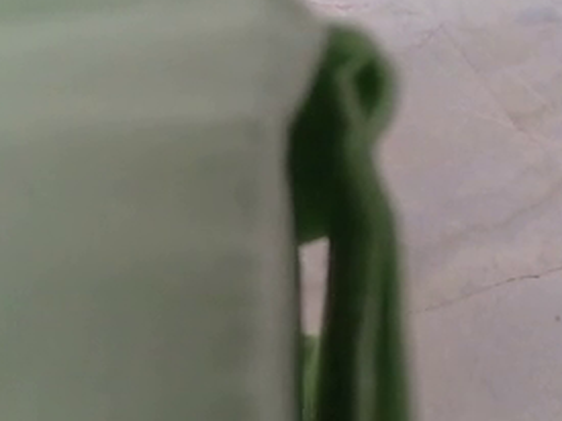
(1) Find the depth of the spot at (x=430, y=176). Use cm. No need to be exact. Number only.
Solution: 21
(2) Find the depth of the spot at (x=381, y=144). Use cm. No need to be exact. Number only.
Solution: 21
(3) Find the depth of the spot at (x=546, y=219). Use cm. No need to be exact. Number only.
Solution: 19
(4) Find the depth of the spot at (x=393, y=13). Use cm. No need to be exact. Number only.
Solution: 23
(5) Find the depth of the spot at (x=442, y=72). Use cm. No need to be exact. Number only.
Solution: 22
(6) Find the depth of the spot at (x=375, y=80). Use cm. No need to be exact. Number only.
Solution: 22
